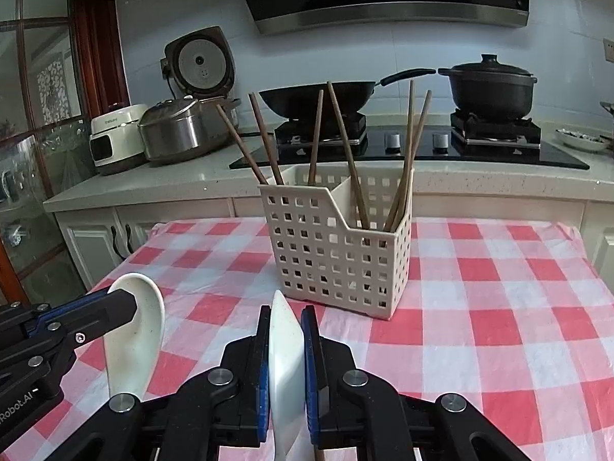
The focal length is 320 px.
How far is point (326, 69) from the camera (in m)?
0.974
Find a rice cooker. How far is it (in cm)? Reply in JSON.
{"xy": [118, 149], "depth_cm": 94.9}
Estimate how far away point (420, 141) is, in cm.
65.7
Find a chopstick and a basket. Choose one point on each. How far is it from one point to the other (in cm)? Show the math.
Chopstick: at (362, 218), depth ~ 34.9 cm
Basket: at (334, 263), depth ~ 32.5 cm
Gap across the image ~ 5.9 cm
Depth gap = 34.9 - 32.5 = 2.4 cm
Straight-line distance = sqrt(gap across the image**2 + depth gap**2) = sqrt(5.9**2 + 2.4**2) = 6.4 cm
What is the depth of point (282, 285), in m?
0.386
